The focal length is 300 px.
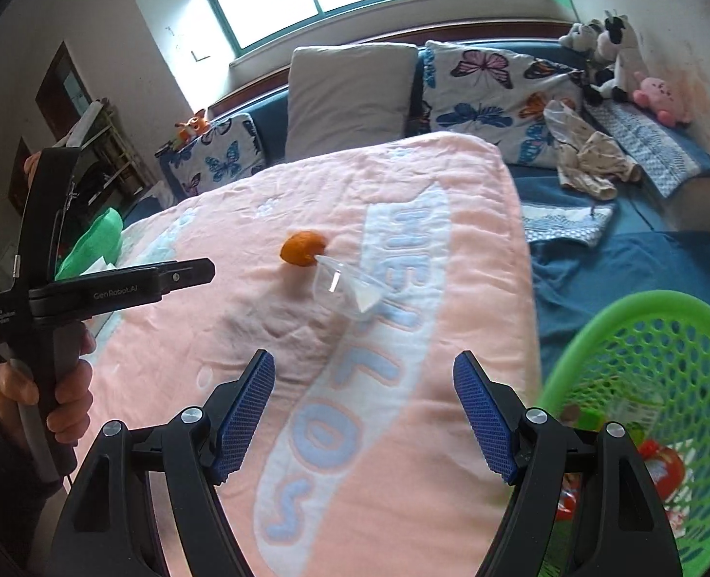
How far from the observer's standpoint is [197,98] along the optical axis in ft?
4.239

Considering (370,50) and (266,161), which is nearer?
(370,50)

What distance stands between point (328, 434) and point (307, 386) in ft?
0.147

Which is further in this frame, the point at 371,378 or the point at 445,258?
the point at 445,258

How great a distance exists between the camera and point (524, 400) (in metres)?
0.161

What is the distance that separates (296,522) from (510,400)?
172 millimetres

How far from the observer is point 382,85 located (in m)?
0.878

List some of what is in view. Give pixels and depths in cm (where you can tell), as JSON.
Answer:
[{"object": "green perforated basket", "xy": [654, 401]}, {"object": "cup", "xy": [349, 289]}, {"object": "peel", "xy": [302, 249], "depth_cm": 30.2}]

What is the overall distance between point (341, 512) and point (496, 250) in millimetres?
239

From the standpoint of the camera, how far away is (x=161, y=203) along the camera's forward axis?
1505 mm

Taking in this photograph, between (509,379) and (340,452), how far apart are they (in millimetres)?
124

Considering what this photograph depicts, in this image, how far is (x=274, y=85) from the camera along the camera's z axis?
130.0 cm

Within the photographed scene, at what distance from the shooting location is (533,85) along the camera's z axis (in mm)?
688

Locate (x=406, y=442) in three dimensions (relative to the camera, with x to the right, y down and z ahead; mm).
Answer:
(33, 100, 174)

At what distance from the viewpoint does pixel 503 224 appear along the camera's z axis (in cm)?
26.0

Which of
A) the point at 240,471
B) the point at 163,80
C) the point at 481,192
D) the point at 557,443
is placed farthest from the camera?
the point at 163,80

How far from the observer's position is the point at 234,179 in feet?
4.047

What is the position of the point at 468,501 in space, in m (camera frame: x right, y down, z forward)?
(0.065, 0.126, 0.134)
